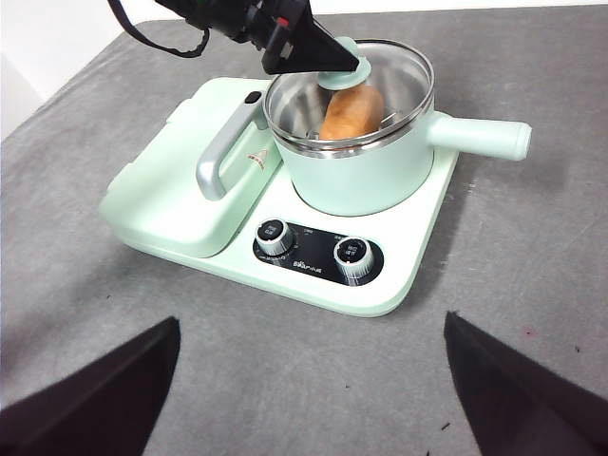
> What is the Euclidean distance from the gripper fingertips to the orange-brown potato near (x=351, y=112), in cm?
The gap is 30.4 centimeters.
